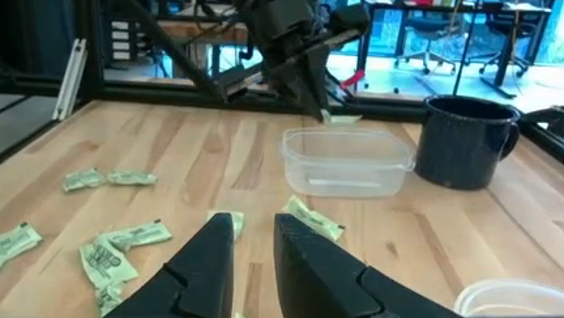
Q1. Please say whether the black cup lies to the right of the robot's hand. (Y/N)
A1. Y.

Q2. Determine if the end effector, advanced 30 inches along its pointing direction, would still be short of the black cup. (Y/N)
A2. N.

